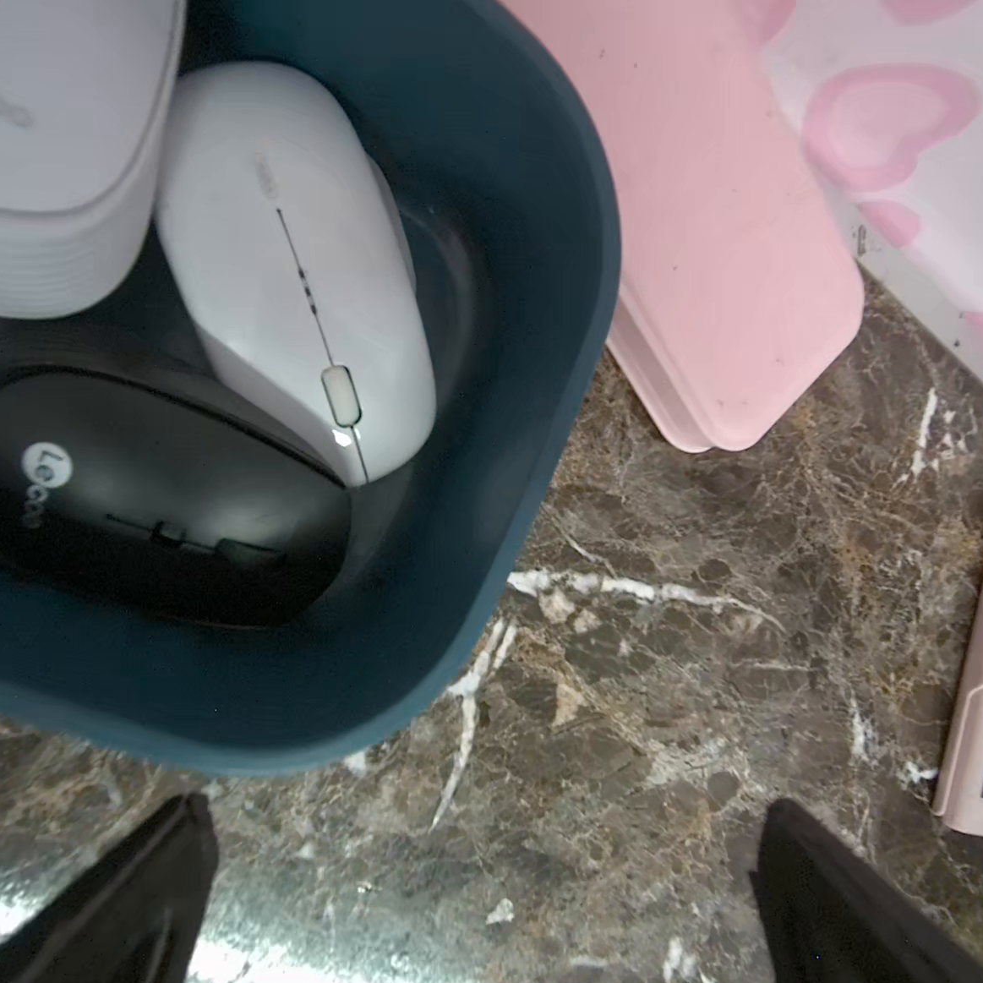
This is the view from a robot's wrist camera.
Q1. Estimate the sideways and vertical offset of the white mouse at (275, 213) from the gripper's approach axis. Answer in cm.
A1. Left by 5.3 cm, then up by 8.5 cm

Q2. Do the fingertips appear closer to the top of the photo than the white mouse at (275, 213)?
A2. No

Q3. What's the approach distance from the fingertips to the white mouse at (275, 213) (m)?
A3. 0.101 m

